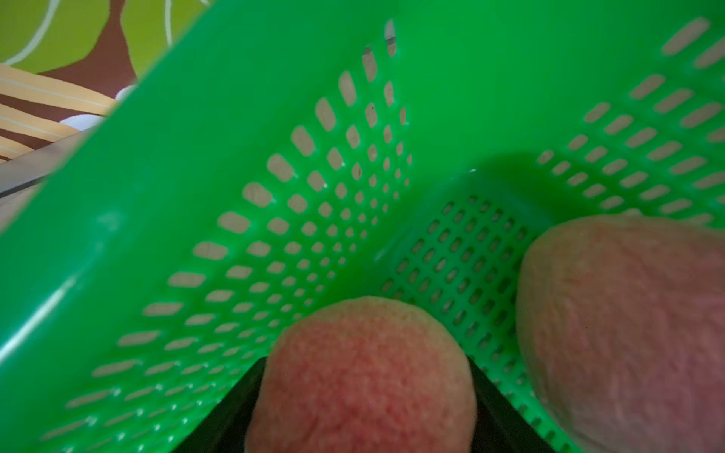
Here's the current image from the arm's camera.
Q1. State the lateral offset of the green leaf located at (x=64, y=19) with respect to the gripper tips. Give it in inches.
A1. 6.1 left

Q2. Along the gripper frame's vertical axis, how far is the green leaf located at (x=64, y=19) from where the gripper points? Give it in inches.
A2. 4.7 up

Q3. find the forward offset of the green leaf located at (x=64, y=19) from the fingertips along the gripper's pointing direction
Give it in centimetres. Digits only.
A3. 9.9

